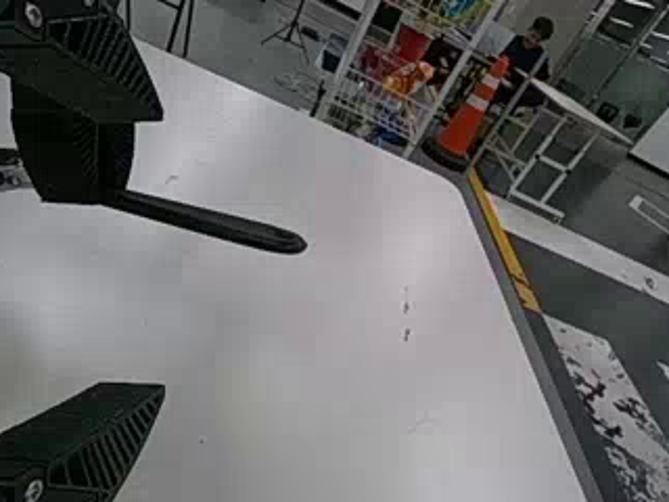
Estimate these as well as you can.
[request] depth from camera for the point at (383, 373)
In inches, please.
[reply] 13.7 inches
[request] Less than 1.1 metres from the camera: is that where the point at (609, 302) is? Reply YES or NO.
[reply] NO
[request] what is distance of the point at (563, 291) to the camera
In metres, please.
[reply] 2.501 metres
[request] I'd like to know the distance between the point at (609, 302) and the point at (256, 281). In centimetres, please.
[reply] 284.9 centimetres
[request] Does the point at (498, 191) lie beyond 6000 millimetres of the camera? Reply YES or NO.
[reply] NO
